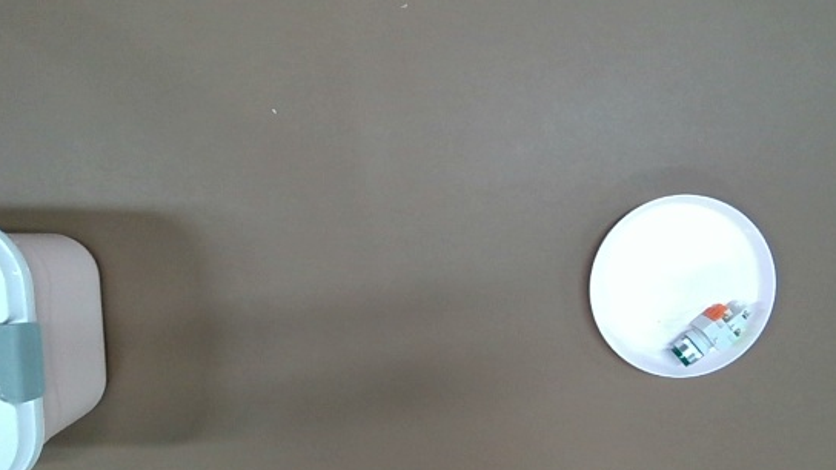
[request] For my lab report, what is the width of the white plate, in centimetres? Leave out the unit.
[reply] 18.3
